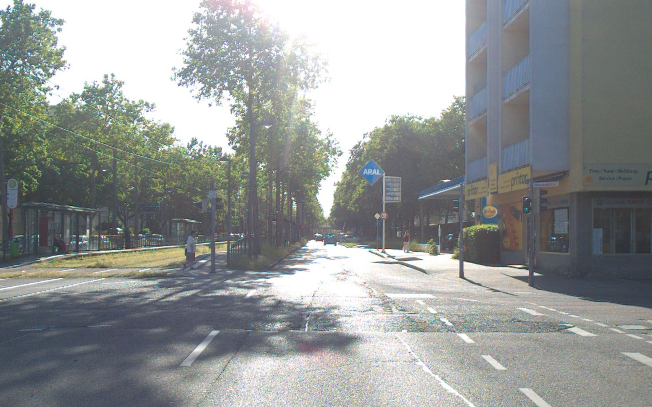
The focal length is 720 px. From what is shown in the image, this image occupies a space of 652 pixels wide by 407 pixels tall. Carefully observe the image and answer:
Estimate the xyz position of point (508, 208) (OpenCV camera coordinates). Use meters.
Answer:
(8.88, 0.25, 34.82)

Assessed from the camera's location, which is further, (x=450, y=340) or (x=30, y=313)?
(x=30, y=313)

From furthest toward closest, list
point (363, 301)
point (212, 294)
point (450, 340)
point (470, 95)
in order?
point (470, 95) > point (212, 294) > point (363, 301) > point (450, 340)

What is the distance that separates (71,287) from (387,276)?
39.1 feet

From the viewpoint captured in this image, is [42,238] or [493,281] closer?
[493,281]

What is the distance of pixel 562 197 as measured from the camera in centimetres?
2794

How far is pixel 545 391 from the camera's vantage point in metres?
6.76

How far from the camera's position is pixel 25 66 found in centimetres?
3290

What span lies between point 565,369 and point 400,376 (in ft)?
6.38

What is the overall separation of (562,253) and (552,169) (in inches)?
123

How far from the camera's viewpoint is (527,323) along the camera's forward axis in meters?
12.0

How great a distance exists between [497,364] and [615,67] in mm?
20516

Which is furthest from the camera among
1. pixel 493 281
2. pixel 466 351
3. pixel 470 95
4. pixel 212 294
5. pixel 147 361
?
pixel 470 95

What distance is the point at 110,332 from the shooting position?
405 inches

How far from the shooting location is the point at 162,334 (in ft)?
33.8

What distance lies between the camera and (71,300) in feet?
49.8

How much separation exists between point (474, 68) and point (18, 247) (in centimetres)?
2408

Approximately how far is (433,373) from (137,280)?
50.2ft

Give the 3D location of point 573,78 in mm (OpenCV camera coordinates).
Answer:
(9055, -4368, 26300)

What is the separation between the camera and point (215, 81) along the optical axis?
33636 millimetres

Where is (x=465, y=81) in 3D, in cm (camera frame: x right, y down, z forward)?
(711, -595, 3671)

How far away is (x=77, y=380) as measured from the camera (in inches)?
278

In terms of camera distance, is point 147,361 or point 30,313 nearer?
point 147,361
